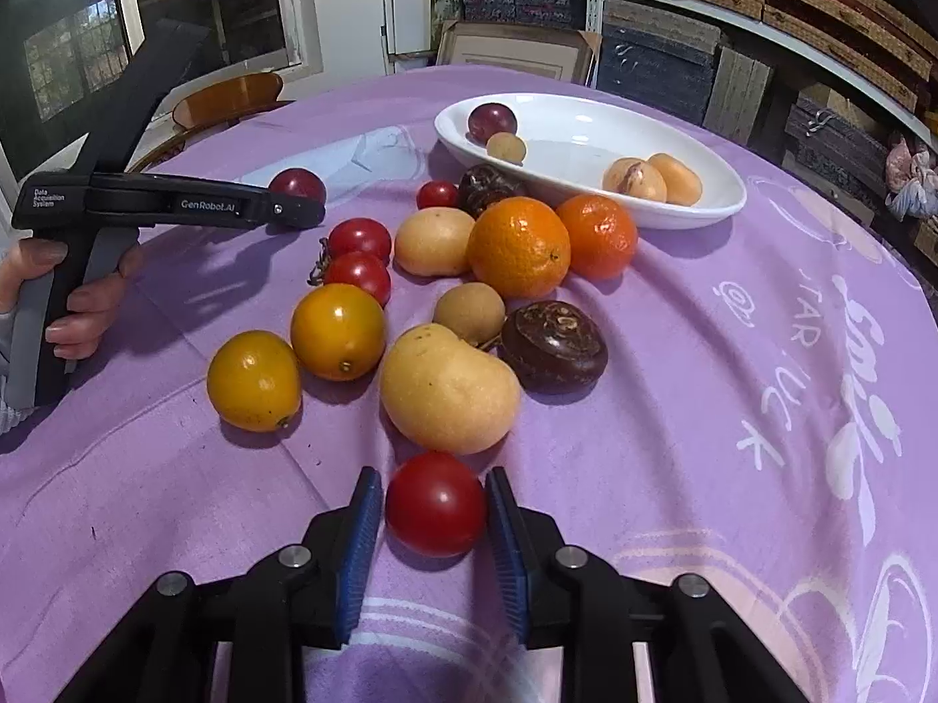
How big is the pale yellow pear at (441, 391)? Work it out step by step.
True size: about 4.7 cm
Edges: (384, 357), (508, 432)
Size in pixels = sqrt((508 - 384)^2 + (432 - 357)^2) = 145 px
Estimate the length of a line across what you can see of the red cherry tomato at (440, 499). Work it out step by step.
True size: about 3.0 cm
Edges: (411, 549), (463, 462)
Size in pixels = sqrt((463 - 411)^2 + (549 - 462)^2) = 101 px
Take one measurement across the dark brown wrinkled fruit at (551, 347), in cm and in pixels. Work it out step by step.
True size: about 4.0 cm
Edges: (529, 304), (574, 392)
Size in pixels = sqrt((574 - 529)^2 + (392 - 304)^2) = 99 px
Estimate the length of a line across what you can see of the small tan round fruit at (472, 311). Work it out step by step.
True size: about 2.8 cm
Edges: (444, 294), (501, 329)
Size in pixels = sqrt((501 - 444)^2 + (329 - 294)^2) = 67 px
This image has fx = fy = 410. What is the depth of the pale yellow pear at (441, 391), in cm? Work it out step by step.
Distance from the camera = focal length * true size / size in pixels = 410 * 4.7 / 145 = 13.3 cm
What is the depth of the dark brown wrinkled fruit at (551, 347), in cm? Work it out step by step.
Distance from the camera = focal length * true size / size in pixels = 410 * 4.0 / 99 = 16.6 cm
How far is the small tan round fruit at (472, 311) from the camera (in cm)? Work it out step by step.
Distance from the camera = focal length * true size / size in pixels = 410 * 2.8 / 67 = 17.1 cm
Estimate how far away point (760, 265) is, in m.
0.219
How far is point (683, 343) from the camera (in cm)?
17.3
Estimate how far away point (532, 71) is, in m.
1.099
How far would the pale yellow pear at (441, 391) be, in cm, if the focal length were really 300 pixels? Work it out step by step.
Distance from the camera = focal length * true size / size in pixels = 300 * 4.7 / 145 = 9.7 cm
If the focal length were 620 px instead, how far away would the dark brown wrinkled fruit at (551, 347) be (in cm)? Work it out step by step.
Distance from the camera = focal length * true size / size in pixels = 620 * 4.0 / 99 = 25.1 cm
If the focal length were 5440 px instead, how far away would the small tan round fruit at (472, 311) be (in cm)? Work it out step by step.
Distance from the camera = focal length * true size / size in pixels = 5440 * 2.8 / 67 = 227.3 cm
